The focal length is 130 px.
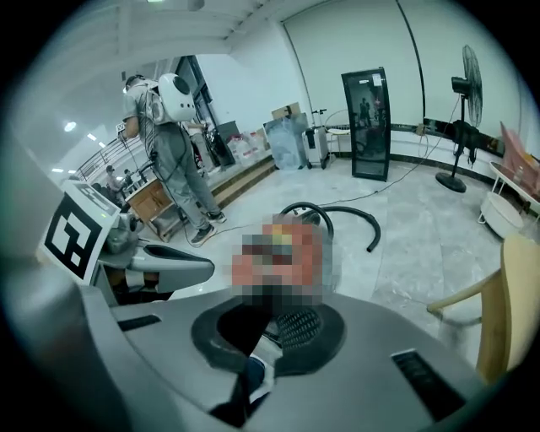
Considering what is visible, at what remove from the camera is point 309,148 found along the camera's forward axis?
5.266 feet

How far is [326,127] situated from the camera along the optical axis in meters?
1.820

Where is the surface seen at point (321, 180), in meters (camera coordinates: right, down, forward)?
(0.595, -0.440, 1.440)

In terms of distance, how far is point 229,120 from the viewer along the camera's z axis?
2.788m

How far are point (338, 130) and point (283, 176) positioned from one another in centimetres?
110.4

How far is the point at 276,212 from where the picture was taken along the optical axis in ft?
4.037

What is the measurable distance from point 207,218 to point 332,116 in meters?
2.497

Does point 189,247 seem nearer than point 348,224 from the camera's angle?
No

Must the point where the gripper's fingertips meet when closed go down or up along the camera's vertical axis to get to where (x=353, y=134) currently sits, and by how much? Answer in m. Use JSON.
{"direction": "up", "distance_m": 0.883}

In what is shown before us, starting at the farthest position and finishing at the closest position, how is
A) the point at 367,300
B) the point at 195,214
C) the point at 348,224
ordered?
1. the point at 195,214
2. the point at 348,224
3. the point at 367,300

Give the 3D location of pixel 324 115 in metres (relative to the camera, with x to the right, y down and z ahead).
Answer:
(0.891, -1.759, 1.739)

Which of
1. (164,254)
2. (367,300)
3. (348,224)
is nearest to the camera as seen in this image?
(164,254)

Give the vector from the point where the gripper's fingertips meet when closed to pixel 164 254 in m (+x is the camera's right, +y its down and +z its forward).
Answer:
(-0.145, -0.001, 0.037)

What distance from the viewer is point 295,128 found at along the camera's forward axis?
1618mm

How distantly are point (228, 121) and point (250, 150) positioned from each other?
1.587 m

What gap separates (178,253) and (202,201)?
1329 millimetres

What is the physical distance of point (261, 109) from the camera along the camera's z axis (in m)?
2.127

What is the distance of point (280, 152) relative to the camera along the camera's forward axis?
1981mm

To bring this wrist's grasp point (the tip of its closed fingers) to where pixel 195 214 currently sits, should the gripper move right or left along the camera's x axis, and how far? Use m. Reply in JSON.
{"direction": "left", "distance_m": 0.784}

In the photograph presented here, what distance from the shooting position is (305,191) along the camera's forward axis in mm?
1359

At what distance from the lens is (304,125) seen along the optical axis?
1.730 metres

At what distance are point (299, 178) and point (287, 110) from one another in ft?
4.320

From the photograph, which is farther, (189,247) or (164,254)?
(189,247)

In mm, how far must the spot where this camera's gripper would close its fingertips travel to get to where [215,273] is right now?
955

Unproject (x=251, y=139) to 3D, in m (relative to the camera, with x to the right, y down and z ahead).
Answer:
(-0.421, -1.585, 2.326)

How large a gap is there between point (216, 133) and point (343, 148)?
252.1cm

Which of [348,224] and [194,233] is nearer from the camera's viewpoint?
[348,224]
